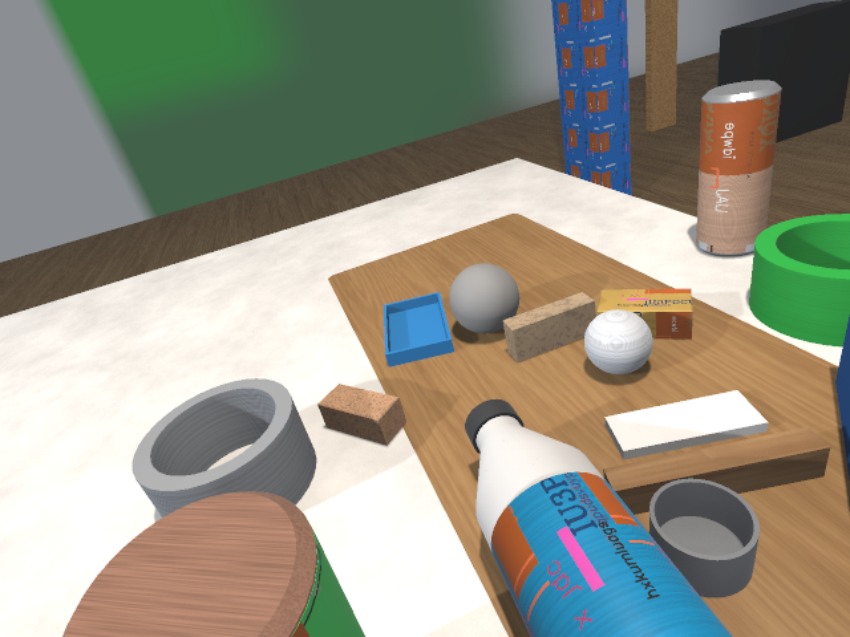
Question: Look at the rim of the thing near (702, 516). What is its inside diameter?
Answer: 4cm.

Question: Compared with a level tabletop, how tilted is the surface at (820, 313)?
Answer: 90°.

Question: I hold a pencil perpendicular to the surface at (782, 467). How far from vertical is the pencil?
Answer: 90°.

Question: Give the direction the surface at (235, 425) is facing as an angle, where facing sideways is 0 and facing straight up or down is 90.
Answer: 0°.

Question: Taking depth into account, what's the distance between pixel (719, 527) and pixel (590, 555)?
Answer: 10cm.

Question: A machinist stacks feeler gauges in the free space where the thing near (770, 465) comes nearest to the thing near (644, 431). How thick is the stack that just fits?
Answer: 2cm.

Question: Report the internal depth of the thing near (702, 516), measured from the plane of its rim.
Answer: 2cm.

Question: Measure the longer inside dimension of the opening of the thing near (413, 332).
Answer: 8cm.

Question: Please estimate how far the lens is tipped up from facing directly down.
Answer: 61°.

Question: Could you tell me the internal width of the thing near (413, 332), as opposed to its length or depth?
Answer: 5cm.

